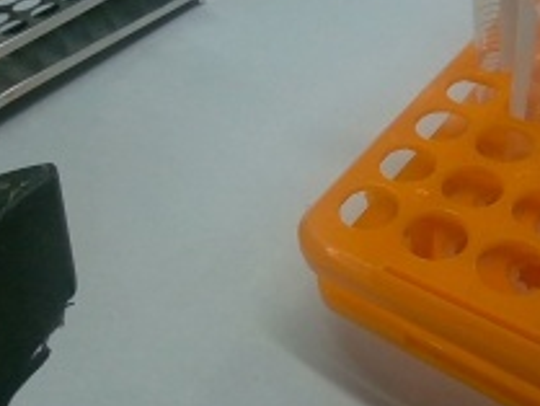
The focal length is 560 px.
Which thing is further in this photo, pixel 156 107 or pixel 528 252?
pixel 156 107

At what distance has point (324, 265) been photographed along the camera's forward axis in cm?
16.3

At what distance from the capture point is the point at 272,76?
326 millimetres

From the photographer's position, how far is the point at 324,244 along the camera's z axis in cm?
16.2

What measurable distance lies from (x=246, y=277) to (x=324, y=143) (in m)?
0.08

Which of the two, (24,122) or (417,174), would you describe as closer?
(417,174)

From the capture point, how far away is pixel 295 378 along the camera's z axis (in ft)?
0.61

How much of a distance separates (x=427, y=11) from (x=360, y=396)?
0.838 ft

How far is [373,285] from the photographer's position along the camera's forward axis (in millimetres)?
153

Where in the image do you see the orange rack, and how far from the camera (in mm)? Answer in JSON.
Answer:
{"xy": [536, 303], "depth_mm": 132}

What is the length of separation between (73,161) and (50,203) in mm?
237

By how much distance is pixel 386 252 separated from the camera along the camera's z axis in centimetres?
15.4

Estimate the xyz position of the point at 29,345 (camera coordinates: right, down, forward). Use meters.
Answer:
(-0.032, 0.019, 0.077)

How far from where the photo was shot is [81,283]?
0.24 metres

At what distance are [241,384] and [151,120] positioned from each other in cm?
17.7

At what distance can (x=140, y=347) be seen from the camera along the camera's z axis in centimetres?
21.1

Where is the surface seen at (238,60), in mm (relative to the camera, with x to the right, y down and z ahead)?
(-19, -88, 347)
